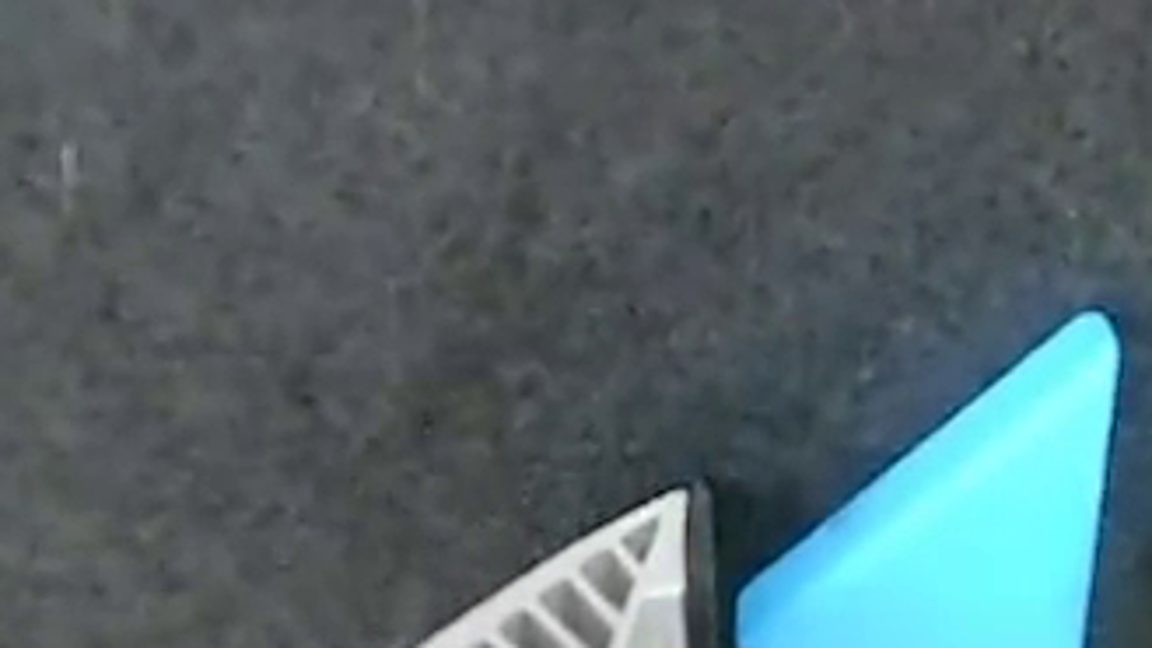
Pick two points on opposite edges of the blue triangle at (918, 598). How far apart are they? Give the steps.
Actual span ~ 2.5 cm
Edge pixels: (757, 577), (1087, 621)
Span in pixels = sqrt((1087 - 757)**2 + (621 - 577)**2) = 333 px
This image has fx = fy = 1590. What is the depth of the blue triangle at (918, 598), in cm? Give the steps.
Distance from the camera = focal length * actual span / span in pixels = 1590 * 2.5 / 333 = 11.9 cm
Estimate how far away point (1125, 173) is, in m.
0.11
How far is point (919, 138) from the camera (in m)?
0.11
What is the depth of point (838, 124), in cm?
10.8
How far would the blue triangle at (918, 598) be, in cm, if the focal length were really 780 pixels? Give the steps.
Distance from the camera = focal length * actual span / span in pixels = 780 * 2.5 / 333 = 5.9 cm
